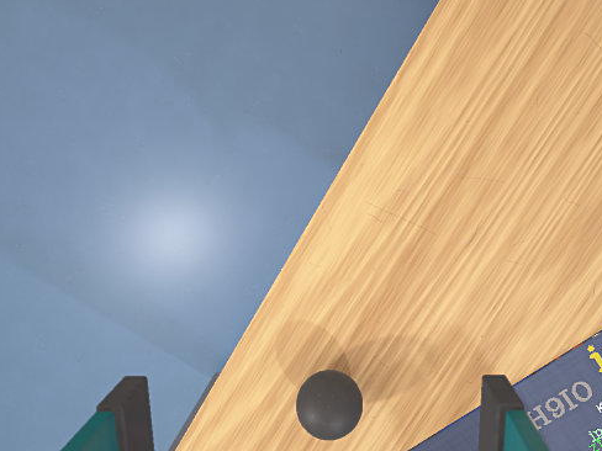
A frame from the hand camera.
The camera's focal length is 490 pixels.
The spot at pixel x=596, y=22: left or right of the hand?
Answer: right
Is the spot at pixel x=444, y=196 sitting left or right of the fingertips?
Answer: right
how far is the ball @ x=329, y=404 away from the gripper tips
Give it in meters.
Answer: 0.15 meters
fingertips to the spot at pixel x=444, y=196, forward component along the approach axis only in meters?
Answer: 0.17 meters
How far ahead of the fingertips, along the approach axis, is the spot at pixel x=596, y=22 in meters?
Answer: 0.17 meters
